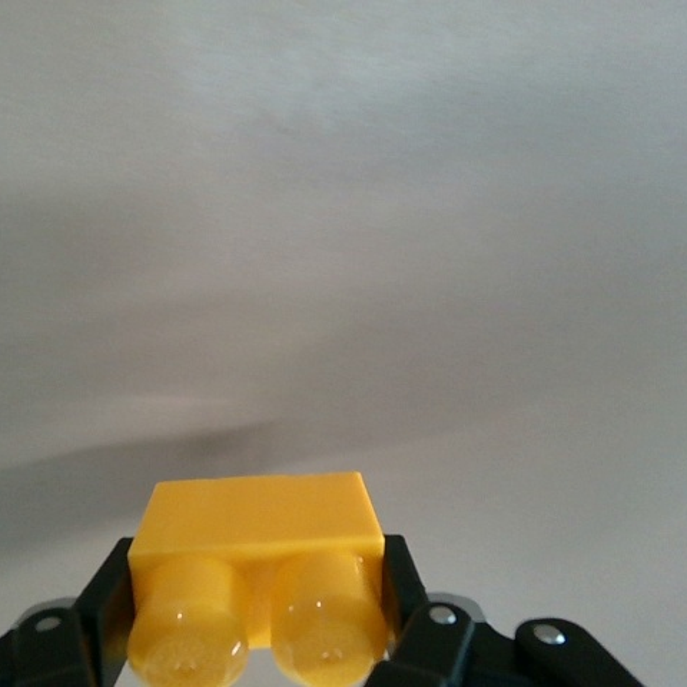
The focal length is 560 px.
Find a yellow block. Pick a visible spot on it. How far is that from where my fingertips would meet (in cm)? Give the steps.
Where the fingertips would meet: pixel (263, 559), depth ≈ 16.4 cm
Yellow block: pixel (244, 564), depth ≈ 13.6 cm
Ahead = object depth - fingertip depth = 13.6 - 16.4 = -2.8 cm
Right of the fingertips ≈ -0.3 cm
Down from the fingertips ≈ -1.0 cm
Distance = √(ahead² + right² + down²) = √((-2.8)² + (-0.3)² + (-1.0)²) = 3.0 cm
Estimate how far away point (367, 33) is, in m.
0.19
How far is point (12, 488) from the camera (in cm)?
21.1
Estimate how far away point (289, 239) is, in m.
0.21
